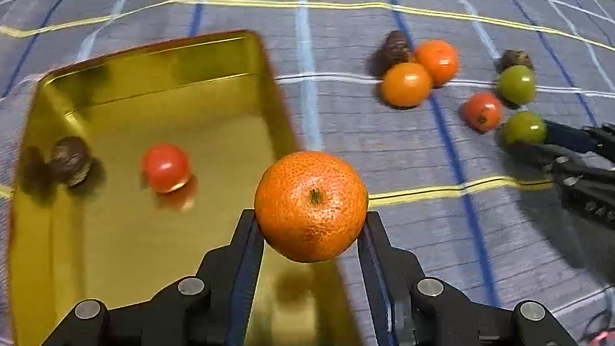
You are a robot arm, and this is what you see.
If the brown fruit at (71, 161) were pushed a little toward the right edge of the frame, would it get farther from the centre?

no

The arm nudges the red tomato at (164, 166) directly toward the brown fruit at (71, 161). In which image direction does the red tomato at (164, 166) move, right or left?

left

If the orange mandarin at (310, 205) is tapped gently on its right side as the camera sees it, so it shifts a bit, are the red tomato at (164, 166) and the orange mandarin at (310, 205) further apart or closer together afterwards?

closer together

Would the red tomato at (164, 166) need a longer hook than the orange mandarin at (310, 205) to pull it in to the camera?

yes

